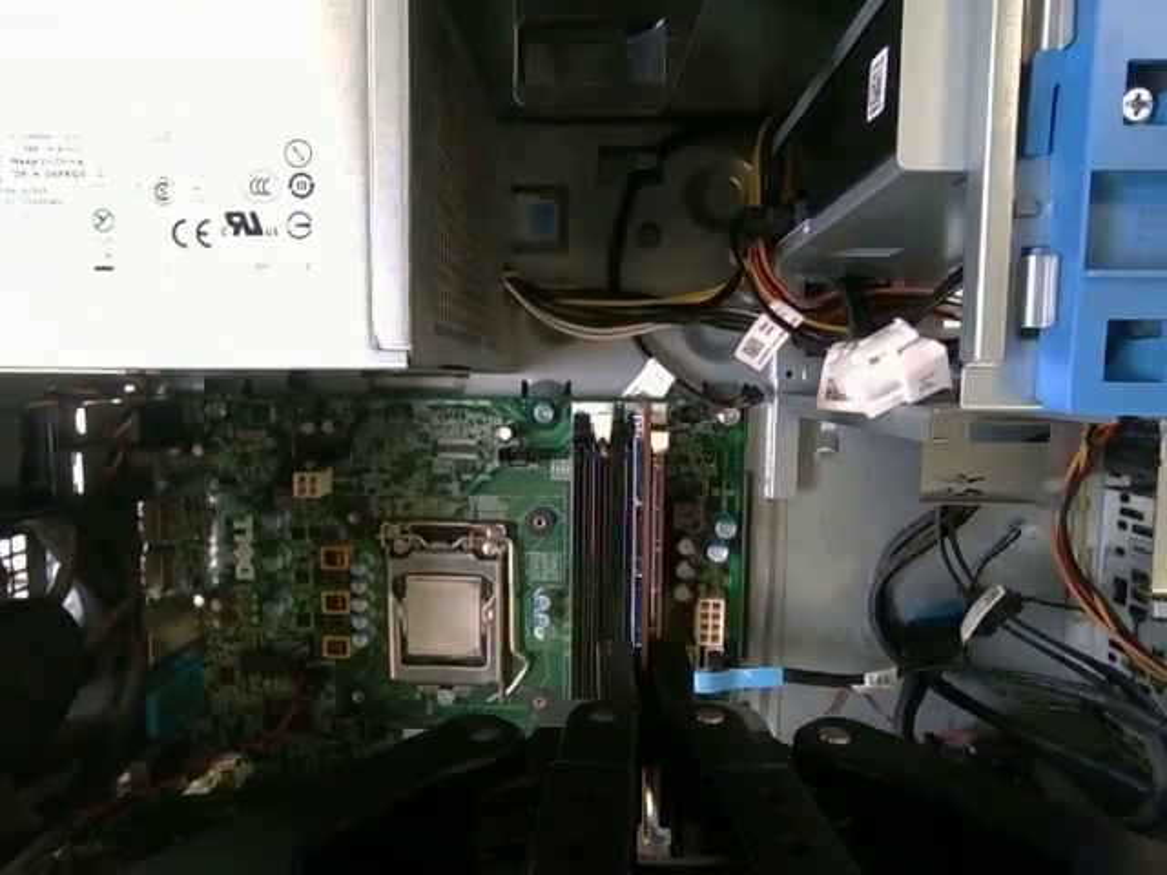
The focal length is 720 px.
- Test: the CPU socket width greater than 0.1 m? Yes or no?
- no
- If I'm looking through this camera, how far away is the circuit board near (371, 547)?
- 0.290 m
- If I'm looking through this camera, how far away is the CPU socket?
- 0.286 m
